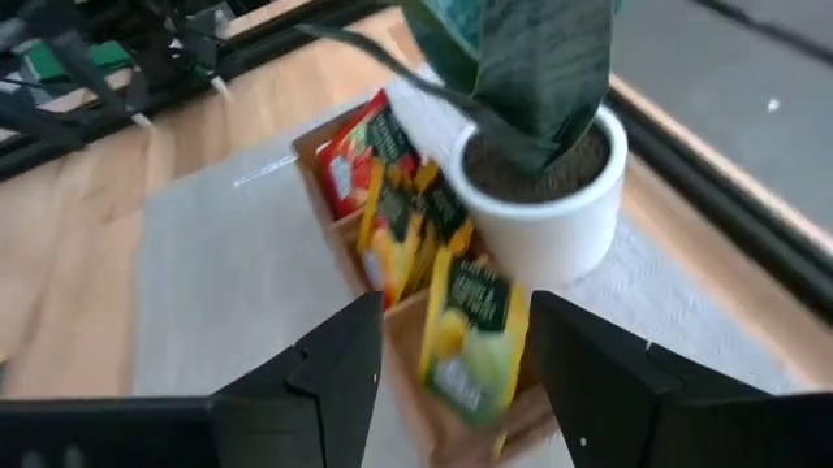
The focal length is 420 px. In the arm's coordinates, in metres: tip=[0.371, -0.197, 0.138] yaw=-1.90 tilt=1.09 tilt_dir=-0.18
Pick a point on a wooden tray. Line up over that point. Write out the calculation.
Wooden tray: pixel (461, 446)
Going straight down, the gripper lands at: (505, 411)
Gap right in the picture ≈ -0.022 m
Gap up in the picture ≈ -0.010 m
Picture right, in the arm's axes = (cos(yaw), sin(yaw)) = (cos(-1.90), sin(-1.90)) = (-0.323, -0.946)
Picture up, in the arm's axes = (-sin(yaw), cos(yaw)) = (0.946, -0.323)
Move = gap right × picture right + gap up × picture up = -0.022 × (-0.323, -0.946) + (-0.010) × (0.946, -0.323) = (-0.002, 0.024) m
Goal = tip + move = (0.371, -0.197) + (-0.002, 0.024) = (0.369, -0.173) m
Length of the move = √((-0.002)² + 0.024²) = 0.024 m
Already lined up (within 0.02 m)? 0.024 ≥ 0.02, so no
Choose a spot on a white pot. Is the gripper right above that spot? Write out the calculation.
White pot: pixel (548, 239)
Going straight down, the gripper lands at: (505, 411)
Gap right in the picture ≈ 0.033 m
Gap up in the picture ≈ 0.083 m
Picture right, in the arm's axes = (cos(yaw), sin(yaw)) = (cos(-1.90), sin(-1.90)) = (-0.323, -0.946)
Picture up, in the arm's axes = (-sin(yaw), cos(yaw)) = (0.946, -0.323)
Move = gap right × picture right + gap up × picture up = 0.033 × (-0.323, -0.946) + 0.083 × (0.946, -0.323) = (0.068, -0.058) m
Goal = tip + move = (0.371, -0.197) + (0.068, -0.058) = (0.439, -0.255) m
Length of the move = √(0.068² + (-0.058)²) = 0.089 m
Lined up (within 0.02 m)? 0.089 ≥ 0.02, so no
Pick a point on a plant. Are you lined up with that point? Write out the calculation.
Plant: pixel (516, 52)
Going straight down, the gripper lands at: (505, 411)
Gap right in the picture ≈ 0.027 m
Gap up in the picture ≈ 0.091 m
Picture right, in the arm's axes = (cos(yaw), sin(yaw)) = (cos(-1.90), sin(-1.90)) = (-0.323, -0.946)
Picture up, in the arm's axes = (-sin(yaw), cos(yaw)) = (0.946, -0.323)
Move = gap right × picture right + gap up × picture up = 0.027 × (-0.323, -0.946) + 0.091 × (0.946, -0.323) = (0.077, -0.055) m
Goal = tip + move = (0.371, -0.197) + (0.077, -0.055) = (0.448, -0.252) m
Length of the move = √(0.077² + (-0.055)²) = 0.095 m
Lined up (within 0.02 m)? 0.095 ≥ 0.02, so no
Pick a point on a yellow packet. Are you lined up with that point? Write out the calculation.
Yellow packet: pixel (392, 219)
Going straight down, the gripper lands at: (505, 411)
Gap right in the picture ≈ -0.047 m
Gap up in the picture ≈ 0.099 m
Picture right, in the arm's axes = (cos(yaw), sin(yaw)) = (cos(-1.90), sin(-1.90)) = (-0.323, -0.946)
Picture up, in the arm's axes = (-sin(yaw), cos(yaw)) = (0.946, -0.323)
Move = gap right × picture right + gap up × picture up = -0.047 × (-0.323, -0.946) + 0.099 × (0.946, -0.323) = (0.109, 0.012) m
Goal = tip + move = (0.371, -0.197) + (0.109, 0.012) = (0.480, -0.185) m
Length of the move = √(0.109² + 0.012²) = 0.110 m
Lined up (within 0.02 m)? 0.110 ≥ 0.02, so no
